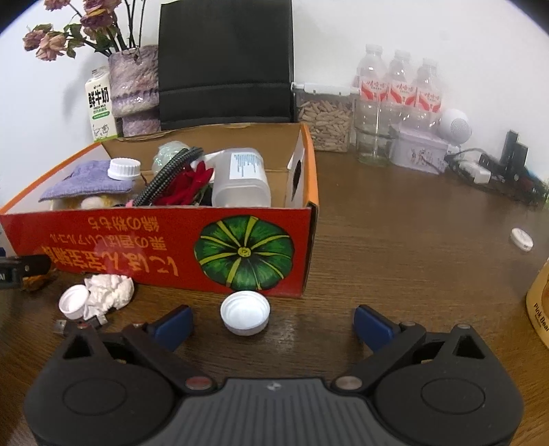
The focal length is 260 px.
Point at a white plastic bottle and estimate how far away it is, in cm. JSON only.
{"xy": [241, 185], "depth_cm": 16.8}
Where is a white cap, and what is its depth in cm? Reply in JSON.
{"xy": [123, 167], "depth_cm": 23.6}
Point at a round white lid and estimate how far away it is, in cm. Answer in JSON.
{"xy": [73, 299], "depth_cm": 15.1}
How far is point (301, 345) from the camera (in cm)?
14.5
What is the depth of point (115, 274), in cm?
17.4
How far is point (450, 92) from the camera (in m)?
0.390
